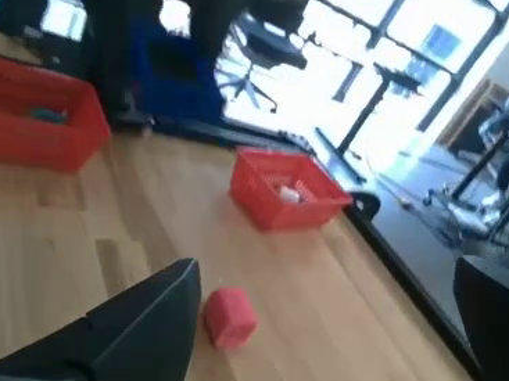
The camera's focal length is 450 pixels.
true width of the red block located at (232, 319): 4.2 cm
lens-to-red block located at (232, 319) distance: 37.3 cm
